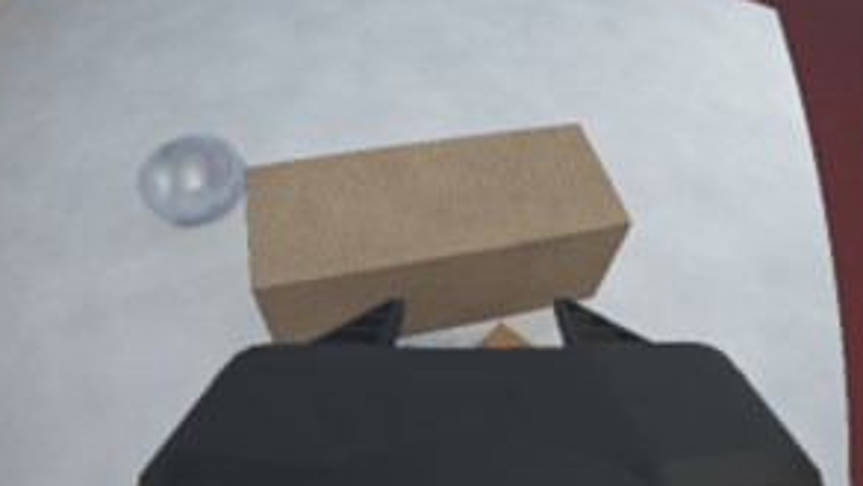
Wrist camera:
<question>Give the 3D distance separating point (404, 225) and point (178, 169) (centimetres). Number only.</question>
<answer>24.8</answer>
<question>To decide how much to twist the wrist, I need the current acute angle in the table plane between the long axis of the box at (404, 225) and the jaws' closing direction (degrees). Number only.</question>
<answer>16</answer>
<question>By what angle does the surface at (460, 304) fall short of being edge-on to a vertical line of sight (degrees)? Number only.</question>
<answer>0</answer>
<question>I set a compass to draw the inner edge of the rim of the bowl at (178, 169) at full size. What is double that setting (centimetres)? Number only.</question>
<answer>8.1</answer>
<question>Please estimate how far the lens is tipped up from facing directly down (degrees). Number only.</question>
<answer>35</answer>
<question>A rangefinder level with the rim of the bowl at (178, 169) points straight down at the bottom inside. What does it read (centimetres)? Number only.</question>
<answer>3.8</answer>
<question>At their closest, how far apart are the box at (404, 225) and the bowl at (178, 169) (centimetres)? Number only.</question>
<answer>4.2</answer>
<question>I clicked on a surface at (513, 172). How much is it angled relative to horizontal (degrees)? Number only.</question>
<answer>0</answer>
